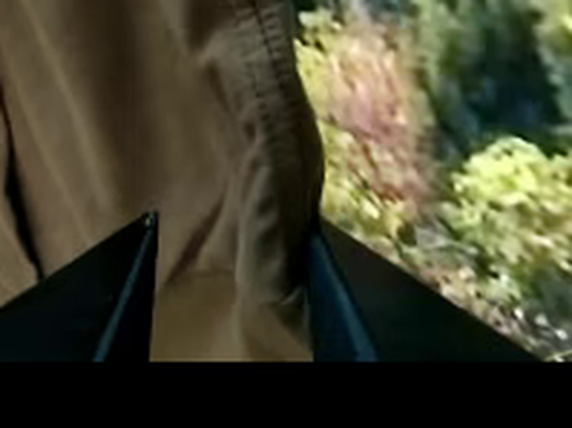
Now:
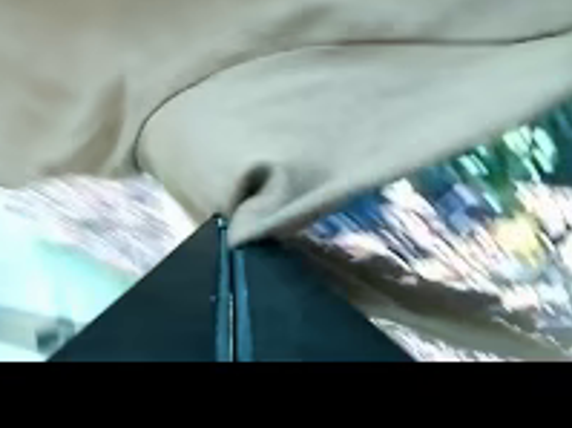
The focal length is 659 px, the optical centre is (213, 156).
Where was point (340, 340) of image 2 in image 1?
on the gripper
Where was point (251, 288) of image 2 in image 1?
on the gripper
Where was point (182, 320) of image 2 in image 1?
on the gripper
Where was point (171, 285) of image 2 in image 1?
on the gripper
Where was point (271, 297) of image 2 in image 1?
on the gripper
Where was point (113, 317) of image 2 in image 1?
on the gripper
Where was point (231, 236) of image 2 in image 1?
moved
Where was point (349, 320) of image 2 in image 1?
on the gripper
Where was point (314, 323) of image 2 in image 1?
on the gripper
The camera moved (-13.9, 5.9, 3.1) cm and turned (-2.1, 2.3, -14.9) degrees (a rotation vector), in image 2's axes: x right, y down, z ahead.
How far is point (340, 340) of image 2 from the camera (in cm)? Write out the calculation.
Match in image 1: it moves with the camera, so can't triangulate
Estimated depth ≈ 10.3 cm
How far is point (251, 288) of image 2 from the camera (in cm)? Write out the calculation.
Match in image 1: it moves with the camera, so can't triangulate
Estimated depth ≈ 12.4 cm
